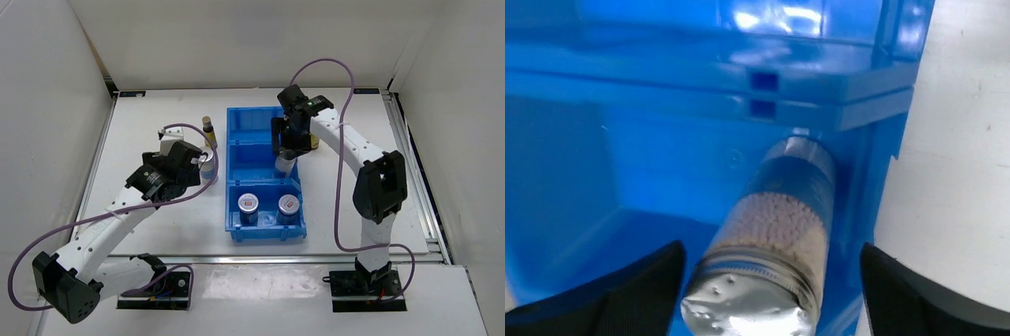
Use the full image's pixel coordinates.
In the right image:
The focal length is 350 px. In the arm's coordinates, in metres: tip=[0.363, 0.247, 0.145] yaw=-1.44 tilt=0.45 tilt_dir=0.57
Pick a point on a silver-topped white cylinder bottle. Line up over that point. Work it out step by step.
Silver-topped white cylinder bottle: pixel (769, 232)
Spot straight below the gripper: (771, 248)
Gap right in the picture ≈ -0.001 m
Gap up in the picture ≈ 0.007 m
Picture right, in the arm's axes = (cos(yaw), sin(yaw)) = (cos(-1.44), sin(-1.44)) = (0.130, -0.991)
Picture up, in the arm's axes = (-sin(yaw), cos(yaw)) = (0.991, 0.130)
Move = gap right · picture right + gap up · picture up = -0.001 · (0.130, -0.991) + 0.007 · (0.991, 0.130) = (0.007, 0.002) m
Goal = tip + move = (0.363, 0.247) + (0.007, 0.002) = (0.370, 0.249) m
Distance to move = √(0.007² + 0.002²) = 0.007 m
Lined up before the move (within 0.02 m)? 0.007 < 0.02, so yes
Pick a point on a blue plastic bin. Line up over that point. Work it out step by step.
Blue plastic bin: pixel (611, 126)
Spot straight below the gripper: (771, 248)
Gap right in the picture ≈ -0.164 m
Gap up in the picture ≈ 0.014 m
Picture right, in the arm's axes = (cos(yaw), sin(yaw)) = (cos(-1.44), sin(-1.44)) = (0.130, -0.991)
Picture up, in the arm's axes = (-sin(yaw), cos(yaw)) = (0.991, 0.130)
Move = gap right · picture right + gap up · picture up = -0.164 · (0.130, -0.991) + 0.014 · (0.991, 0.130) = (-0.007, 0.164) m
Goal = tip + move = (0.363, 0.247) + (-0.007, 0.164) = (0.356, 0.411) m
Distance to move = √((-0.007)² + 0.164²) = 0.164 m
Lined up before the move (within 0.02 m)? 0.164 ≥ 0.02, so no
